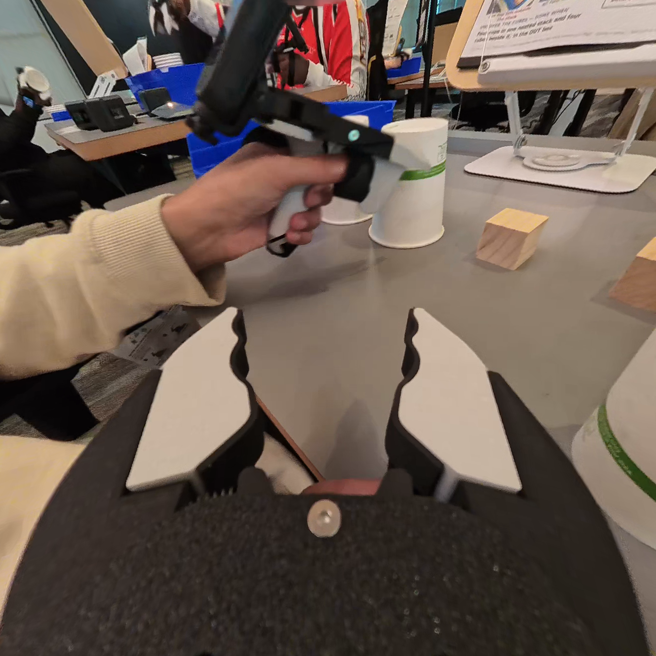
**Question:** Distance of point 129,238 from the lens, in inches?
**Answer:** ~8.0 inches

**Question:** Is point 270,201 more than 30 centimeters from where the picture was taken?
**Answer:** no

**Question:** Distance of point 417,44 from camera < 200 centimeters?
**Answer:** yes

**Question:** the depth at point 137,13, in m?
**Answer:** ~2.577 meters

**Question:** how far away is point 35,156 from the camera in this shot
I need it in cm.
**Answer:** ~154.4 centimeters

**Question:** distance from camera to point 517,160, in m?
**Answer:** ~0.467 meters

